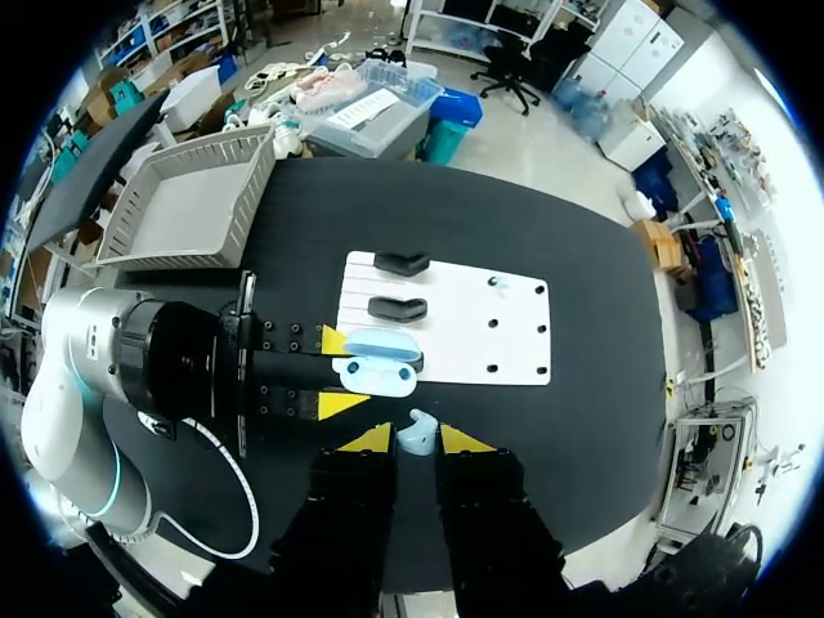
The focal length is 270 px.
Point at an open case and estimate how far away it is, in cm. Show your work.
Pixel: (380, 362)
Endpoints: (372, 394), (380, 328)
Apparent size = sqrt((380 - 372)^2 + (394 - 328)^2) = 66 px
Actual size: about 4.3 cm
Distance from the camera = focal length * actual size / apparent size = 270 * 4.3 / 66 = 17.6 cm
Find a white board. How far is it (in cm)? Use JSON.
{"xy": [515, 328], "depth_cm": 36.3}
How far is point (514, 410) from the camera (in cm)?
34.6
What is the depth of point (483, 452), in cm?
8.6
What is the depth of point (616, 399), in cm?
38.2
